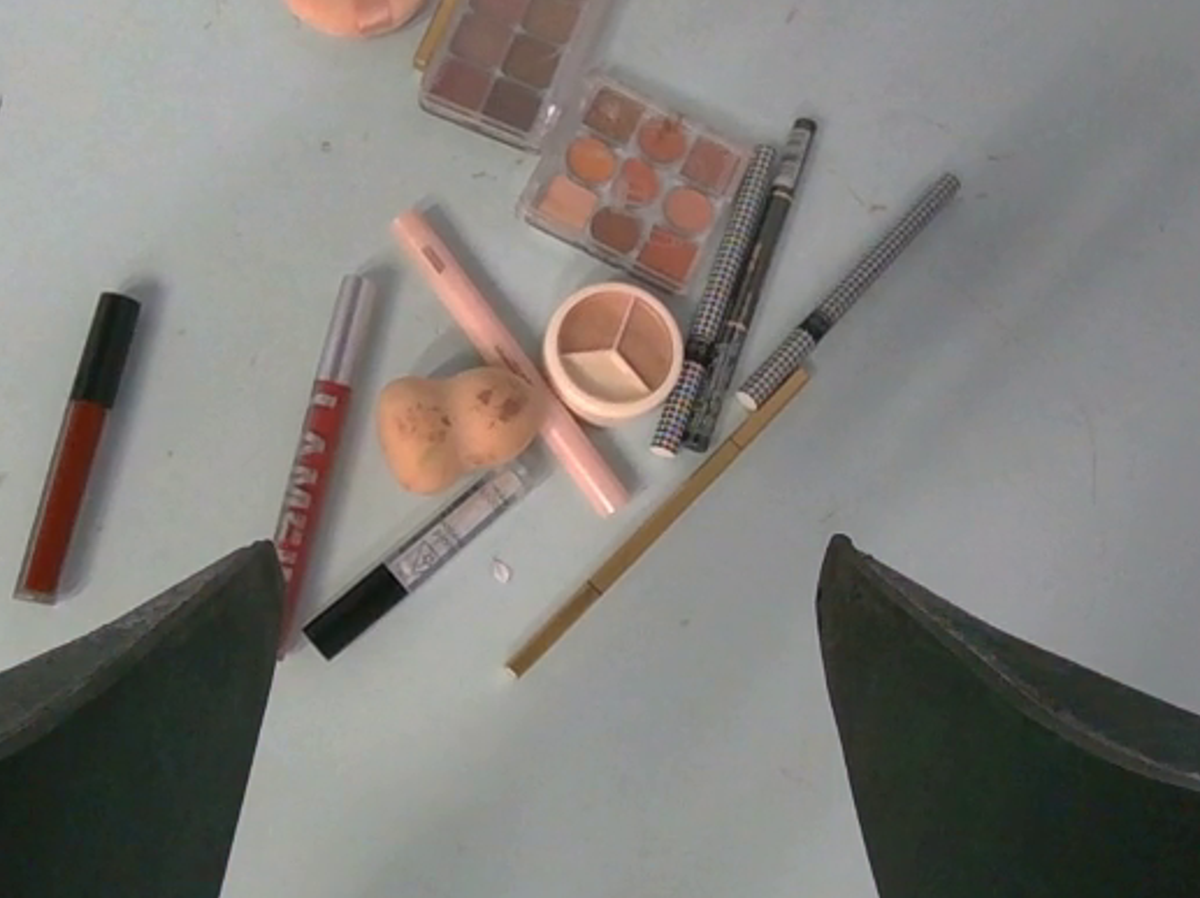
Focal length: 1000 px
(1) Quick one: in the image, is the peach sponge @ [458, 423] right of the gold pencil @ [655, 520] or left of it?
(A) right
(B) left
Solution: B
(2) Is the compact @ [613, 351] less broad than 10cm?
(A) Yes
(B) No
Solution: A
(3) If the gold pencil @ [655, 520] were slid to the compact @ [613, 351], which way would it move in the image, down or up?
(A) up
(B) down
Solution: A
